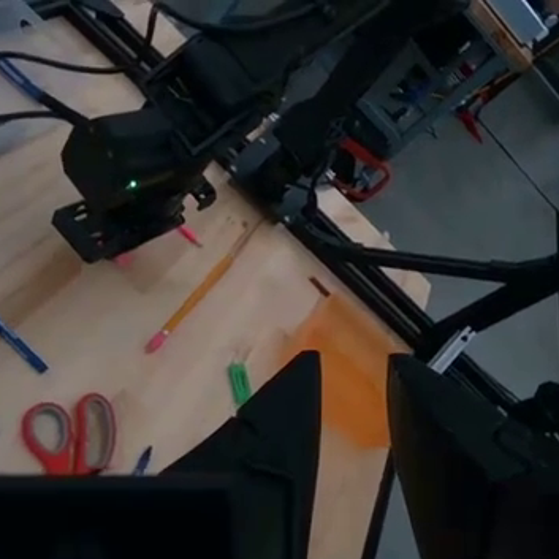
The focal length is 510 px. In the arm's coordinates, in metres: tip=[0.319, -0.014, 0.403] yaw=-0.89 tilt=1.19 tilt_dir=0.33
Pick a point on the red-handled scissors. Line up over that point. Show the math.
Red-handled scissors: pixel (78, 456)
Going straight down, the gripper lands: below the picture
Error right in the picture ≈ 0.052 m
Error up in the picture ≈ 0.123 m
Picture right, in the arm's axes = (cos(yaw), sin(yaw)) = (cos(-0.89), sin(-0.89)) = (0.629, -0.777)
Picture up, in the arm's axes = (-sin(yaw), cos(yaw)) = (0.777, 0.629)
Move = error right · picture right + error up · picture up = 0.052 · (0.629, -0.777) + 0.123 · (0.777, 0.629) = (0.128, 0.037) m
Goal = tip + move = (0.319, -0.014) + (0.128, 0.037) = (0.447, 0.023) m
Length of the move = √(0.128² + 0.037²) = 0.133 m
Lined up to begin with (within 0.02 m)? 0.133 ≥ 0.02, so no
